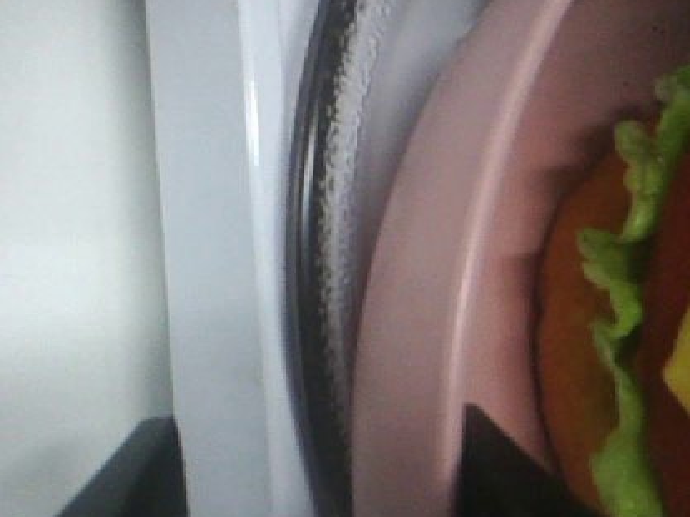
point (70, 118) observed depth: 171 mm
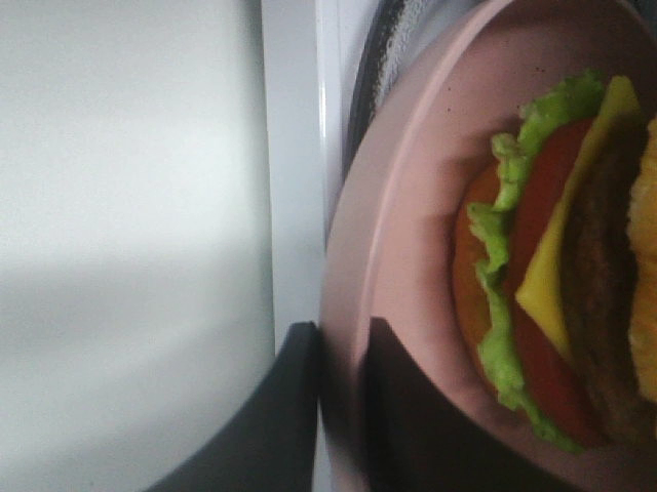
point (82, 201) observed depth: 157 mm
